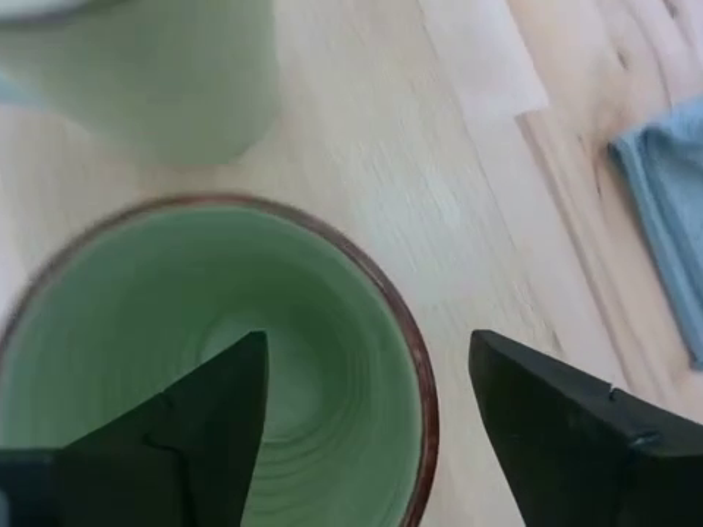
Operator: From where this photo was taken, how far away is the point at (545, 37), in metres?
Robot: 0.261
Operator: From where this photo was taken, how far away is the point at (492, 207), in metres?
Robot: 0.249
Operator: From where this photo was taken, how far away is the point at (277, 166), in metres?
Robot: 0.241
